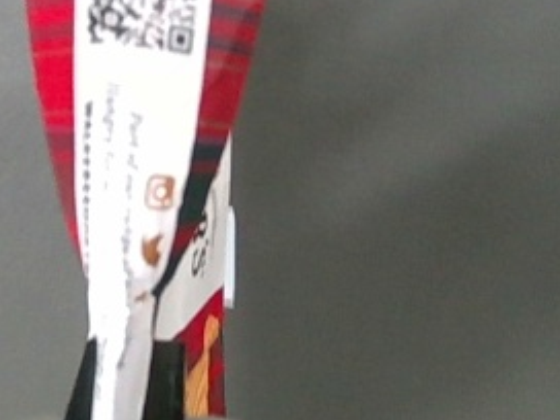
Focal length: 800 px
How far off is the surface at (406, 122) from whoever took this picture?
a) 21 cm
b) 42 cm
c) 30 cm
c
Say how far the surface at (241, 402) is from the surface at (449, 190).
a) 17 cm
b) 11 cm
b
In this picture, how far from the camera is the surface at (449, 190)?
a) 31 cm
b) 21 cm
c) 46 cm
a
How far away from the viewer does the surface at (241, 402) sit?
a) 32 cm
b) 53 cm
a
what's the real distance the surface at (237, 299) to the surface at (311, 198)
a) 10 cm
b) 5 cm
b
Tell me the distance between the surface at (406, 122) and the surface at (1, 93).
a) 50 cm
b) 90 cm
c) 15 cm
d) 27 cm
c
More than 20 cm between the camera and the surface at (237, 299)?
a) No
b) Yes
b
